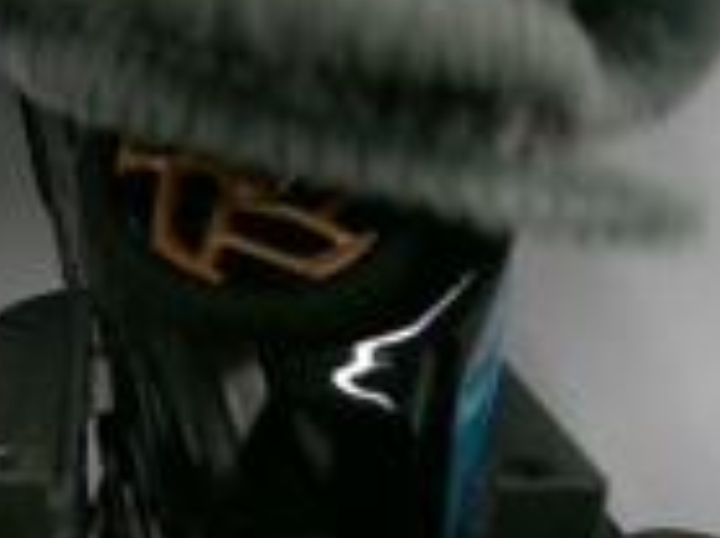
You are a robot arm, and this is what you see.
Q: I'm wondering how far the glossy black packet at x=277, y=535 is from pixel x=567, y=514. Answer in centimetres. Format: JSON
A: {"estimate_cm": 1.6}
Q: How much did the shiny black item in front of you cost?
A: I can't tell its price from the image.
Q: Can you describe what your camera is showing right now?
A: I see a blurry close-up of a glossy black item with an orange design and a strip of blue, with something fuzzy and grey-green across the top and dark gripper-like parts at the lower sides.
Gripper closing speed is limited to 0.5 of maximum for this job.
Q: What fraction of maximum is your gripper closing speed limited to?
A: 0.5 of maximum.
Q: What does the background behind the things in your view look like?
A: A plain, pale grey surface.
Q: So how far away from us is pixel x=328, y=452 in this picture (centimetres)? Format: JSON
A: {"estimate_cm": 6.6}
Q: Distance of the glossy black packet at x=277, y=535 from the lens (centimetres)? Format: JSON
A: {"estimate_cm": 6.6}
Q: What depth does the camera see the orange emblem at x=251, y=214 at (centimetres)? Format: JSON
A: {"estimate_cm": 6.8}
